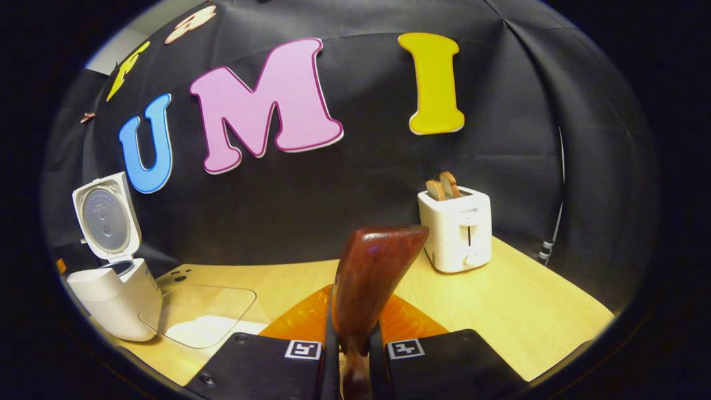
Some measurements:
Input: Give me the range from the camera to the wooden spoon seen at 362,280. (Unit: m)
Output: About 0.068 m
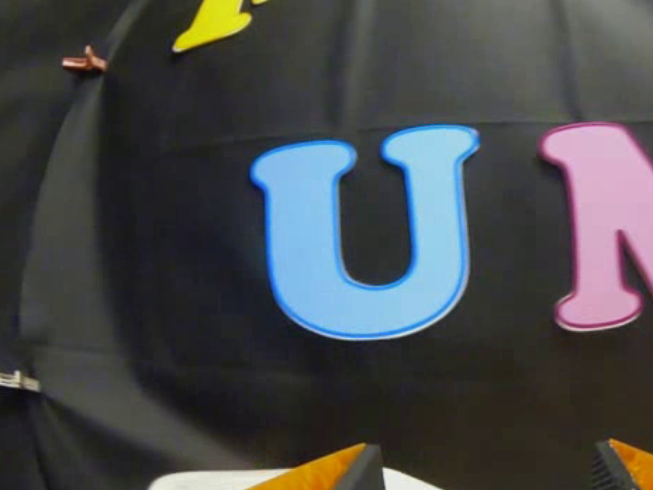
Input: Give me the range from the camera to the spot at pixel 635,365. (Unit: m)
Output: About 0.466 m
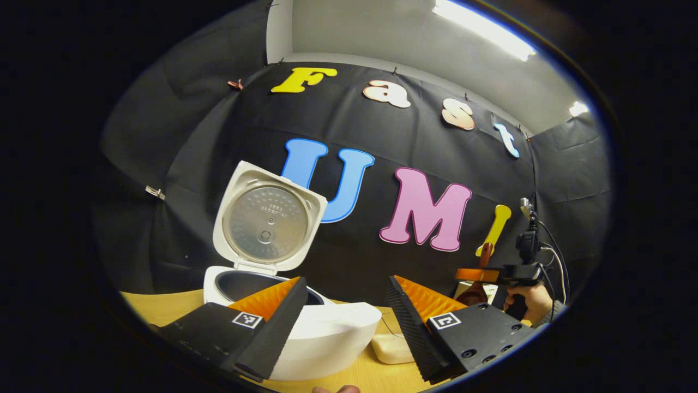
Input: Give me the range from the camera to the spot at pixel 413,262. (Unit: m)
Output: About 0.587 m
